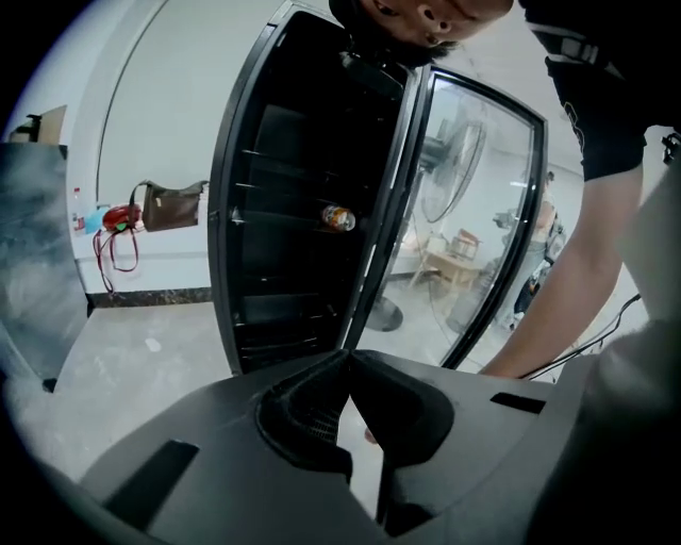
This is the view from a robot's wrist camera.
Q: distance between the surface at (214, 256) and the surface at (372, 270)? Report lengths in inches. Leave out the unit.
Answer:
14.2
What is the true 3D distance from the surface at (259, 292) to the surface at (267, 203)? Report lengths in inches. Leave out the unit.
Answer:
12.1
Could you check which is nearer to the camera, the surface at (267, 203) or the surface at (214, 256)?
Answer:
surface at (214, 256)
